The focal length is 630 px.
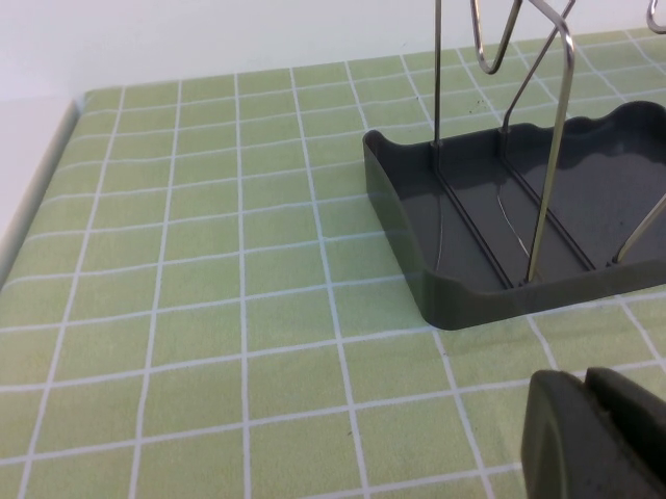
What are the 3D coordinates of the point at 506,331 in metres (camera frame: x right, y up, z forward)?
(0.092, -0.038, 0.327)

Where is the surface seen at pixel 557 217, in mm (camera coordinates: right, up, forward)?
(142, 25, 394)

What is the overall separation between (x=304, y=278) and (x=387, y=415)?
0.108 meters

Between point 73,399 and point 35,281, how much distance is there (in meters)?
0.106

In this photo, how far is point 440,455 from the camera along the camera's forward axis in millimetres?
277

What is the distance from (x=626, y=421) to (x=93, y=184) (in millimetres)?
445

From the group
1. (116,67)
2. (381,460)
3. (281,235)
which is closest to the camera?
(381,460)

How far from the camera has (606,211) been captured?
39.4 centimetres

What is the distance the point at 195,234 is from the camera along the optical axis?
1.360ft

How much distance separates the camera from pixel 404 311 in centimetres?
34.4

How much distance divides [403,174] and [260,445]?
22.1cm

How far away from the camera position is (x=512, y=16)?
279 millimetres

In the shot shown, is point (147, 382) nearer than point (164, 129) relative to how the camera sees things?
Yes

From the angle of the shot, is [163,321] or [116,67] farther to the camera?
[116,67]

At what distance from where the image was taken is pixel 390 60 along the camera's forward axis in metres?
0.586

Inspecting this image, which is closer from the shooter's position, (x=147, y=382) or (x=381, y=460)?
(x=381, y=460)

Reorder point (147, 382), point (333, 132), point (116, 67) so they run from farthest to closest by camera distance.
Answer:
point (116, 67), point (333, 132), point (147, 382)

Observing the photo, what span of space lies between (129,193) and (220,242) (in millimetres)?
98

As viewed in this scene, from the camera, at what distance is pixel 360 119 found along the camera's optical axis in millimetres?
511

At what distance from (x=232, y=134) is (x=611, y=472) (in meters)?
0.466

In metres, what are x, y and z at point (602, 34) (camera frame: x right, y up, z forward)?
(0.251, 0.206, 0.585)

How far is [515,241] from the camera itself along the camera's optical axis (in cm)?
37.9

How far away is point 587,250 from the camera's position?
369mm
